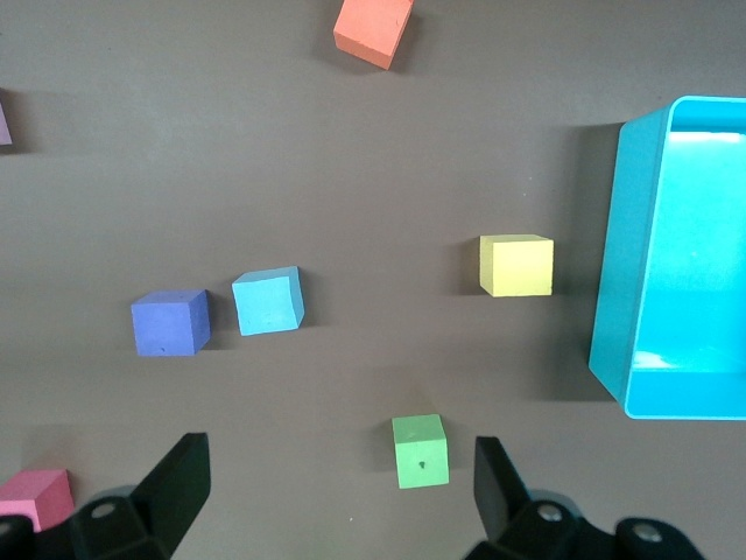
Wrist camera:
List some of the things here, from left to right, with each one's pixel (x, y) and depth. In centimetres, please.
pink cube: [42, 496]; 53.4 cm
purple cube: [164, 323]; 48.3 cm
light blue cube: [268, 301]; 47.9 cm
orange cube: [371, 30]; 43.1 cm
green cube: [420, 442]; 52.0 cm
yellow cube: [511, 265]; 47.2 cm
blue plastic bin: [669, 341]; 56.1 cm

